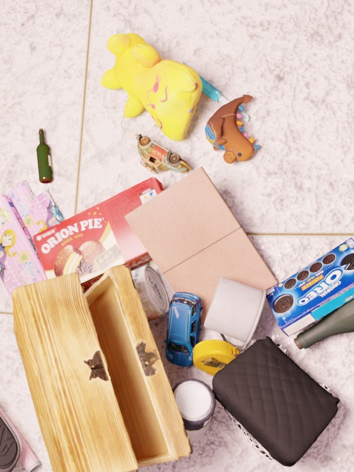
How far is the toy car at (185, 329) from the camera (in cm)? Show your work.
Edges: (186, 292), (180, 366)
True size ≈ 11.4 cm
Size in pixels = √((186 − 180)² + (366 − 292)²) = 74 px
Focal length ≈ 600 px
Depth = focal length × true size / size in pixels = 600 × 11.4 / 74 = 92.4 cm
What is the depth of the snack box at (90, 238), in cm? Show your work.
Edges: (36, 252), (163, 189)
True size ≈ 23.5 cm
Size in pixels = √((163 − 36)² + (252 − 189)²) = 142 px
Depth = focal length × true size / size in pixels = 600 × 23.5 / 142 = 99.3 cm
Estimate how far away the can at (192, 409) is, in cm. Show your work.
Edges: (182, 380), (201, 435)
True size ≈ 8.5 cm
Size in pixels = √((201 − 182)² + (435 − 380)²) = 58 px
Depth = focal length × true size / size in pixels = 600 × 8.5 / 58 = 87.9 cm
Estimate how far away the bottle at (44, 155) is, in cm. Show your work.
Edges: (41, 128), (46, 183)
True size ≈ 10.2 cm
Size in pixels = √((46 − 41)² + (183 − 128)²) = 55 px
Depth = focal length × true size / size in pixels = 600 × 10.2 / 55 = 111.3 cm
